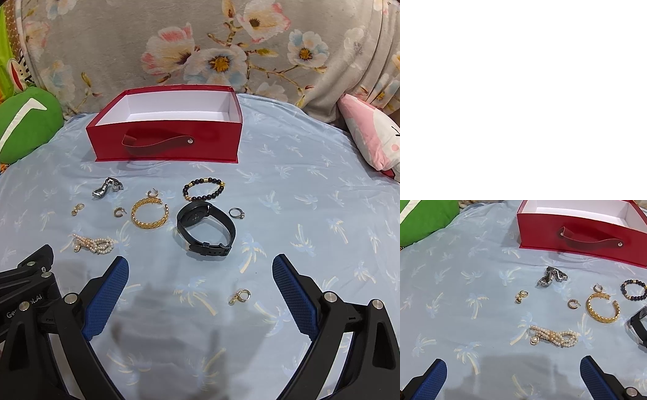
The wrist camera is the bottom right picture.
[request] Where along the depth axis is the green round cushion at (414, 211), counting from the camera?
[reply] 44.8 cm
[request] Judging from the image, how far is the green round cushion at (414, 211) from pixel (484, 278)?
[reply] 45.4 cm
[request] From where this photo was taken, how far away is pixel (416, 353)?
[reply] 21.9 cm
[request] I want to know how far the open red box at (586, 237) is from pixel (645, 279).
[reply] 16.3 cm
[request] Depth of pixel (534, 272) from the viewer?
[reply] 31.9 cm
